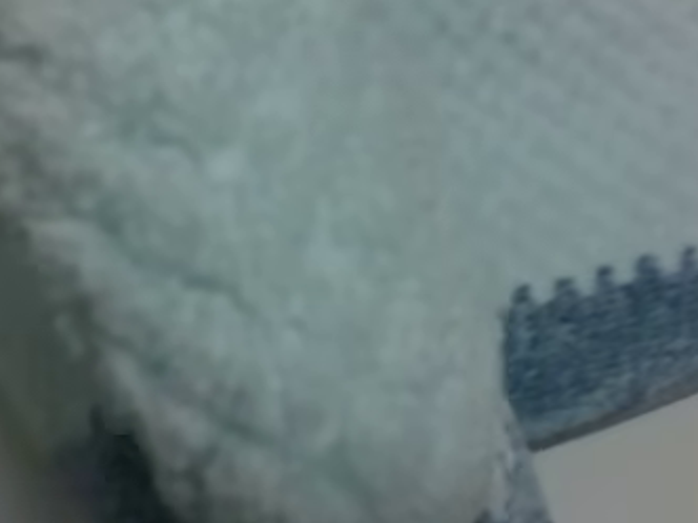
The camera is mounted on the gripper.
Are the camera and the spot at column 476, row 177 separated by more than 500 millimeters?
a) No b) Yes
a
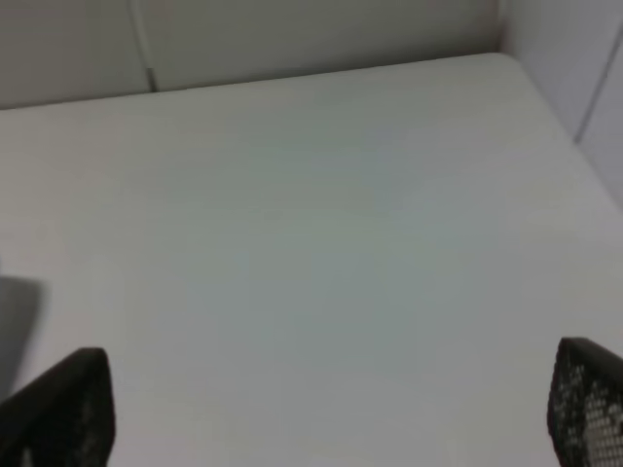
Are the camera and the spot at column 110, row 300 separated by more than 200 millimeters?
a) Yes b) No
a
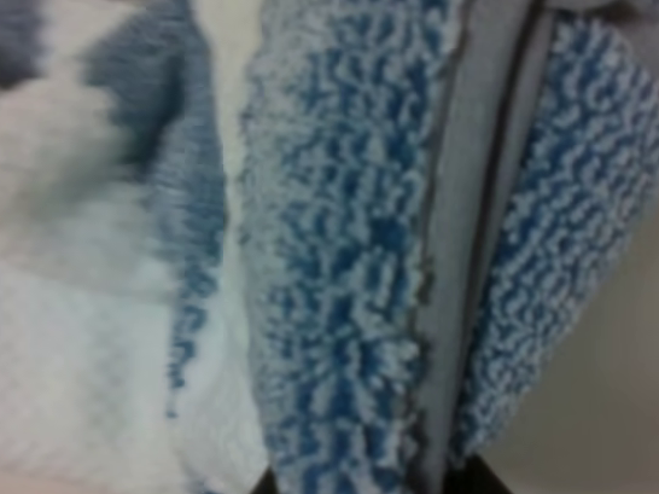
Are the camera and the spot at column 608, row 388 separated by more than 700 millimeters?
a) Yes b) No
b
